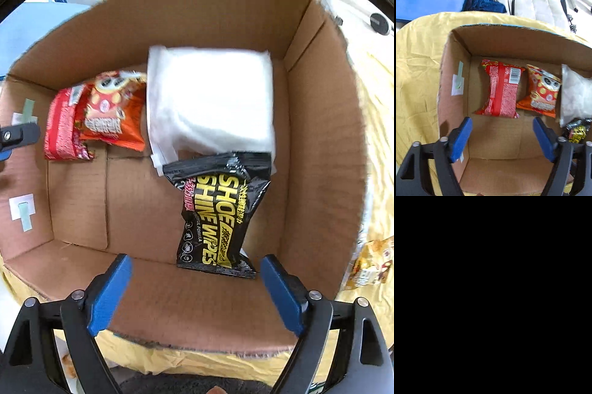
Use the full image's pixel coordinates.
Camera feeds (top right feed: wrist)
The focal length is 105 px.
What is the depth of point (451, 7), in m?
0.365
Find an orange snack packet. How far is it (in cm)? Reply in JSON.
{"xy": [542, 92], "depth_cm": 16.9}
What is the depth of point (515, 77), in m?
0.177
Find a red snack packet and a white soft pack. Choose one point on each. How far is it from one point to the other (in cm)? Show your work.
Red snack packet: pixel (503, 90), depth ≈ 17.8 cm
White soft pack: pixel (578, 93), depth ≈ 16.3 cm
Gap across the image ≈ 14.5 cm
Depth gap = 17.8 - 16.3 = 1.5 cm
Distance = √(gap across the image² + depth gap²) = √(14.5² + 1.5²) = 14.6 cm
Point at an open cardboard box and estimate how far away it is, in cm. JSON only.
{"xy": [453, 80], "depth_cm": 13.4}
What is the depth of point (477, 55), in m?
0.194
